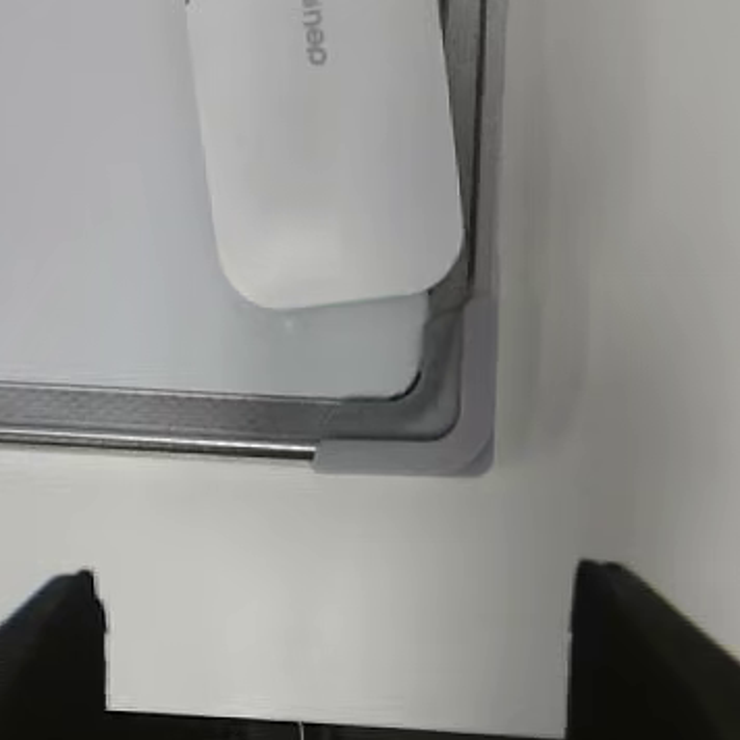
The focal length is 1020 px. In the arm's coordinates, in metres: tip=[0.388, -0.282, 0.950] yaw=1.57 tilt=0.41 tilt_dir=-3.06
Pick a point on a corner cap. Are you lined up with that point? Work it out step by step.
Corner cap: pixel (454, 410)
Where the gripper would land: (341, 504)
Error right in the image ≈ 0.030 m
Error up in the image ≈ 0.027 m
Image right, in the arm's axes = (cos(yaw), sin(yaw)) = (cos(1.57), sin(1.57)) = (0.001, 1.000)
Image up, in the arm's axes = (-sin(yaw), cos(yaw)) = (-1.000, 0.001)
Move = error right × image right + error up × image up = 0.030 × (0.001, 1.000) + 0.027 × (-1.000, 0.001) = (-0.027, 0.030) m
Goal = tip + move = (0.388, -0.282) + (-0.027, 0.030) = (0.361, -0.252) m
Length of the move = √((-0.027)² + 0.030²) = 0.040 m
Lined up (within 0.02 m)? 0.040 ≥ 0.02, so no
